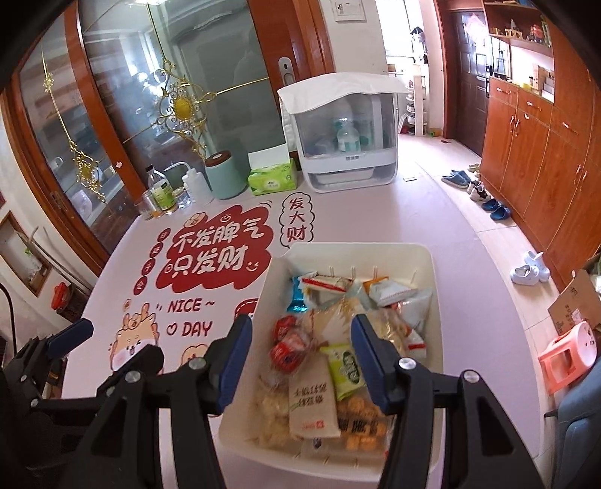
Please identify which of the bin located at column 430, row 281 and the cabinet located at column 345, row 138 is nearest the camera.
bin
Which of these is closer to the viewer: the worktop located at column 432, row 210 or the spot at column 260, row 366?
spot at column 260, row 366
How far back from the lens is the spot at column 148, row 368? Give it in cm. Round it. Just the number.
10
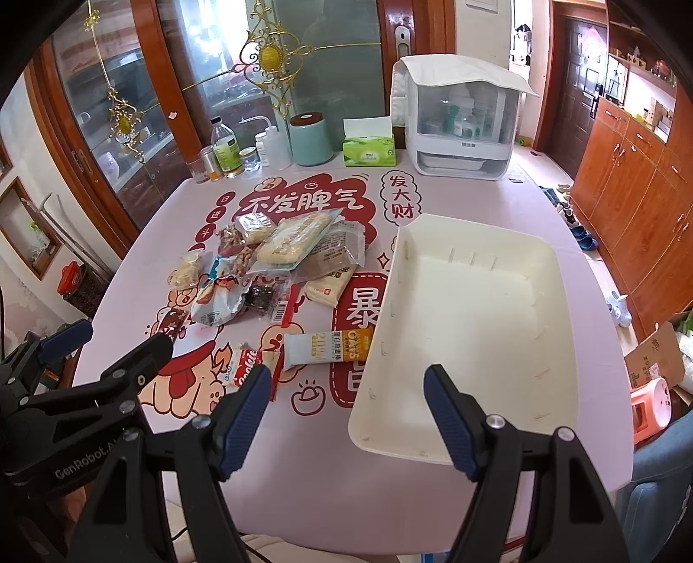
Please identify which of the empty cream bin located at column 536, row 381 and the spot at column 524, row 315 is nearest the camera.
empty cream bin located at column 536, row 381
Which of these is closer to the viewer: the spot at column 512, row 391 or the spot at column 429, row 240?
spot at column 512, row 391
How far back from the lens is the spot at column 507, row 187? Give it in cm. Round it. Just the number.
53
